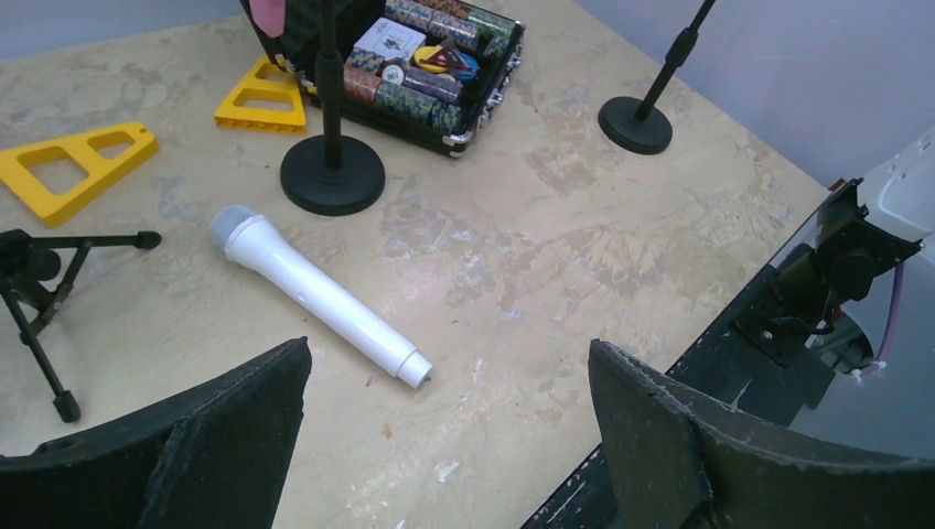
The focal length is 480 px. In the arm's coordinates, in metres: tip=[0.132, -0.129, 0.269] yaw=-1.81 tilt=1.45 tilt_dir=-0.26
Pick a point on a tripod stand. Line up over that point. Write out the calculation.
Tripod stand: at (30, 263)
Spot straight below the gripper: (396, 493)
Error right in the image ≈ -0.258 m
Error up in the image ≈ 0.117 m
Image right, in the arm's axes = (cos(yaw), sin(yaw)) = (cos(-1.81), sin(-1.81)) = (-0.237, -0.972)
Image up, in the arm's axes = (-sin(yaw), cos(yaw)) = (0.972, -0.237)
Move = error right · image right + error up · image up = -0.258 · (-0.237, -0.972) + 0.117 · (0.972, -0.237) = (0.175, 0.223) m
Target = tip + move = (0.132, -0.129) + (0.175, 0.223) = (0.307, 0.094) m
Distance to move = √(0.175² + 0.223²) = 0.283 m
Lined up to begin with (within 0.02 m)? 0.283 ≥ 0.02, so no
